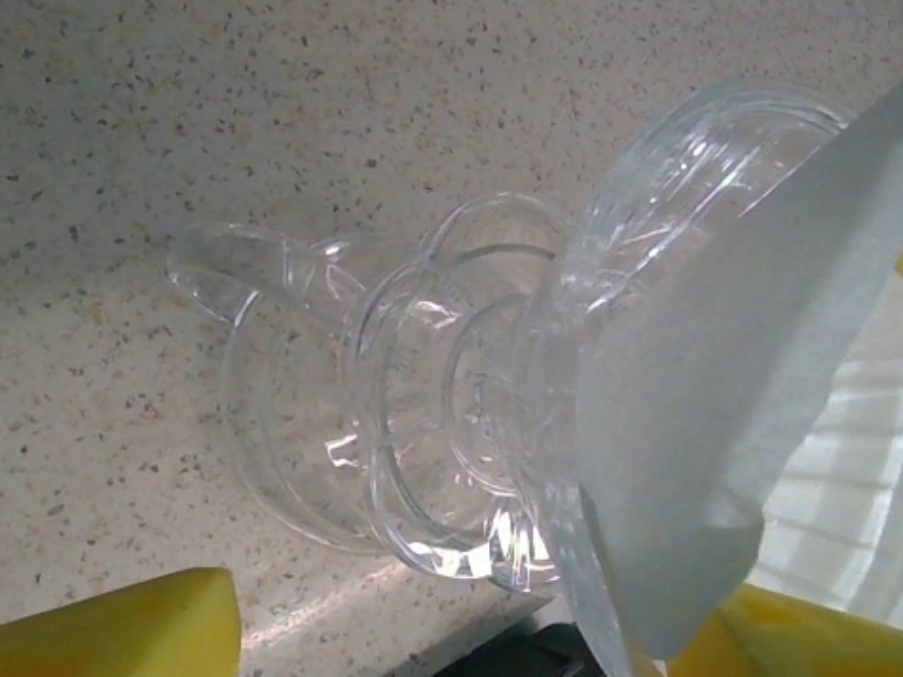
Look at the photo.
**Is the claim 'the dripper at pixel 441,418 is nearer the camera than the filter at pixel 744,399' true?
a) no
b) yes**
a

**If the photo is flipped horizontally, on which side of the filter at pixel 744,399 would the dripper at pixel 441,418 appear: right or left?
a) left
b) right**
b

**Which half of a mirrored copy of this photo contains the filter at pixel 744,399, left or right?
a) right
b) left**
b

